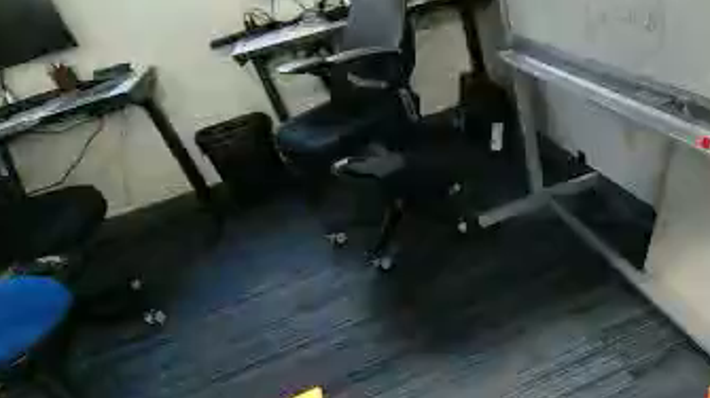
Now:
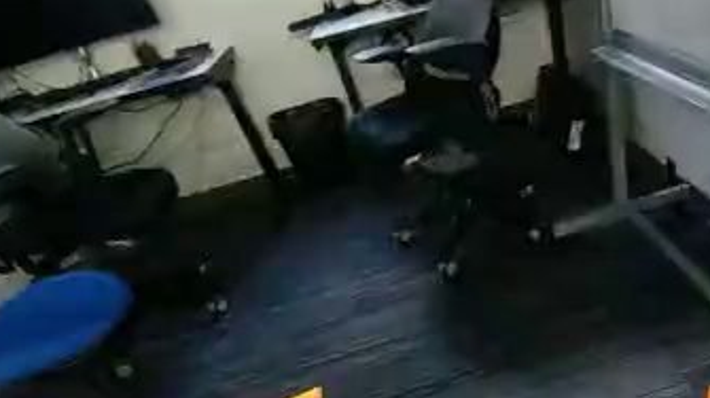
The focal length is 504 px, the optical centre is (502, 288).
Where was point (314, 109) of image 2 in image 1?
[241, 123]
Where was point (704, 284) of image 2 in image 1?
[609, 254]
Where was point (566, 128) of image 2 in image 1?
[488, 130]
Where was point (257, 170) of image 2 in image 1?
[186, 187]
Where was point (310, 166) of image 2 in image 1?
[239, 179]
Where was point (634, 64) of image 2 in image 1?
[532, 65]
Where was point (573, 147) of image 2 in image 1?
[495, 147]
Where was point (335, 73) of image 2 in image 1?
[260, 86]
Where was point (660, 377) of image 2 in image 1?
[576, 338]
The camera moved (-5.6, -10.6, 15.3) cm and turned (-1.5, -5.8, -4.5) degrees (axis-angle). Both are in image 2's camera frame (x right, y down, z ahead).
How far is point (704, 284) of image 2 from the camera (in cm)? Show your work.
Match in image 1: (609, 254)
Lens distortion: small
Without the rotation = (609, 254) rotated by (1.5, 5.8, 4.5) degrees = (667, 250)
Parallax in x = 667 - 704 = -37 px
Pixels from centre = 667 - 502 = 165 px
Depth = (focal length * move right - pixels from centre * move ahead) / parallax = (504 * (-5.6) - 165 * 15.3) / (-37) = (-2822.4 - 2524.5) / (-37) = -5346.9 / (-37) = 144.5 cm
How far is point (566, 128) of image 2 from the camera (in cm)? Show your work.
Match in image 1: (488, 130)
Lens distortion: small
Without the rotation = (488, 130) rotated by (1.5, 5.8, 4.5) degrees = (552, 116)
Parallax in x = 552 - 566 = -14 px
Pixels from centre = 552 - 502 = 50 px
Depth = (focal length * move right - pixels from centre * move ahead) / parallax = (504 * (-5.6) - 50 * 15.3) / (-14) = (-2822.4 - 765) / (-14) = -3587.4 / (-14) = 256.2 cm
